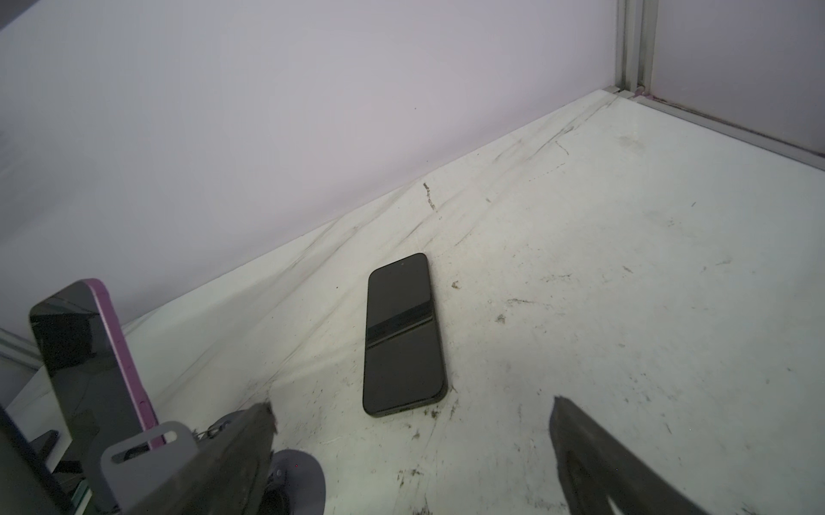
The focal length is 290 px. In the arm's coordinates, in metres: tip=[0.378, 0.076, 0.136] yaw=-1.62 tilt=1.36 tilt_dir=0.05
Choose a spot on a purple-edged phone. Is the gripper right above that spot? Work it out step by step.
Purple-edged phone: at (101, 395)
Going straight down, the gripper lands at: (496, 500)
Offset right in the picture: about -0.230 m
Offset up in the picture: about 0.054 m
Picture right, in the arm's axes = (cos(yaw), sin(yaw)) = (cos(-1.62), sin(-1.62)) = (-0.049, -0.999)
Picture up, in the arm's axes = (-sin(yaw), cos(yaw)) = (0.999, -0.049)
Move = offset right * picture right + offset up * picture up = -0.230 * (-0.049, -0.999) + 0.054 * (0.999, -0.049) = (0.065, 0.227) m
New position = tip + move = (0.378, 0.076) + (0.065, 0.227) = (0.443, 0.303) m
Length of the move = sqrt(0.065^2 + 0.227^2) = 0.236 m
Lined up (within 0.02 m)? 0.236 >= 0.02, so no
